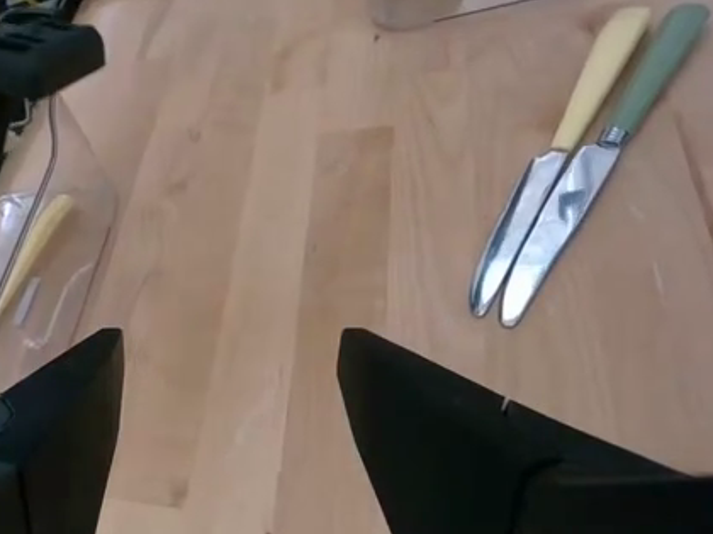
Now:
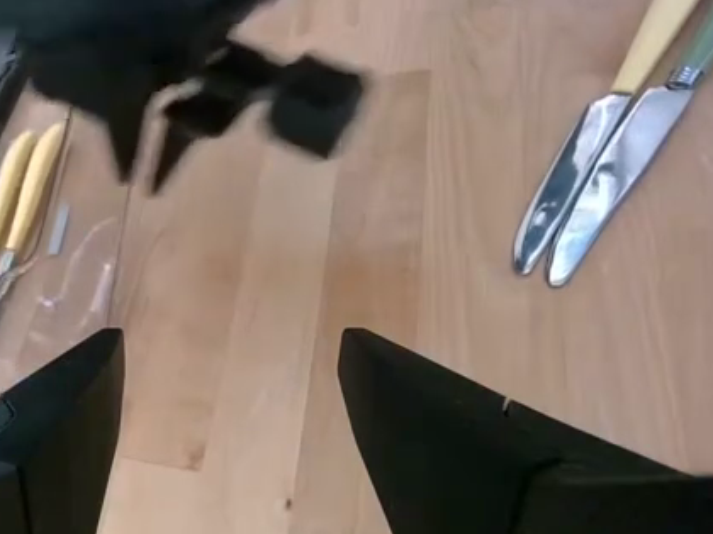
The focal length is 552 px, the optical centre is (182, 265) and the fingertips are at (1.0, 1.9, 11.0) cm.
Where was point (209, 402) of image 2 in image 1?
[191, 441]
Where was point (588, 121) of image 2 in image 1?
[531, 175]
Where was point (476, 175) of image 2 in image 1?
[434, 224]
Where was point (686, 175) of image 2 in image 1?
[618, 223]
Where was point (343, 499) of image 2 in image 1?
[319, 532]
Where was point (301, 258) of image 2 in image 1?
[275, 301]
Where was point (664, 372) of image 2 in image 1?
[605, 405]
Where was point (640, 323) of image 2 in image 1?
[583, 360]
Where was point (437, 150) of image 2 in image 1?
[399, 201]
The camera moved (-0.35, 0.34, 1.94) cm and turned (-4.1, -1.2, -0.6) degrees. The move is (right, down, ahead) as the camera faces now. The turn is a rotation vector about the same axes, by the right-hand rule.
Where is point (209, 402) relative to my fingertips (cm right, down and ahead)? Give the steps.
In image 1: (191, 441)
Lens distortion: small
Without the rotation = (191, 441) rotated by (4.1, 1.2, 0.6) degrees = (201, 399)
Parallax in x = 201 - 209 = -8 px, too small to triangulate
Depth by eye: about 28.6 cm
Right of the camera = (x - centre x) * depth / focal length = (209 - 182) * 28.6 / 552 = 1.4 cm
Down from the camera = (y - centre y) * depth / focal length = (402 - 265) * 28.6 / 552 = 7.1 cm
From the fingertips = (right, down, depth) - fingertips = (1.4, 7.1, 28.6) - (1.0, 1.9, 11.0) = (0.4, 5.2, 17.6) cm
If I closed now, would that point be between the fingertips? no
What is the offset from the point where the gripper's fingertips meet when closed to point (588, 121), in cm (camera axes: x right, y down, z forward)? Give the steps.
In image 1: (531, 175)
Lens distortion: small
Without the rotation = (531, 175) rotated by (4.1, 1.2, 0.6) degrees = (554, 136)
Parallax in x = 554 - 588 = -34 px
Pixels from centre = 554 - 182 = 372 px
Depth = (focal length * move right - pixels from centre * move ahead) / parallax = (552 * (-0.35) - 372 * 1.94) / (-34) = (-193.2 - 721.68) / (-34) = -914.88 / (-34) = 26.9 cm
Right of the camera: about 20.1 cm
Down from the camera: about -7.2 cm
From the fingertips = (right, down, depth) - fingertips = (20.1, -7.2, 26.9) - (1.0, 1.9, 11.0) = (19.1, -9.1, 15.9) cm
If I closed now, would that point be between the fingertips? no
